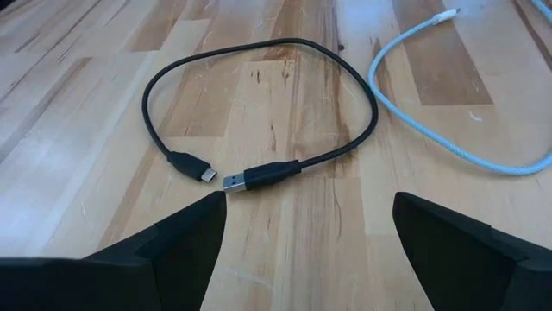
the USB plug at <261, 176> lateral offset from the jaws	left: 0.020m
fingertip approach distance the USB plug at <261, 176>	0.048m
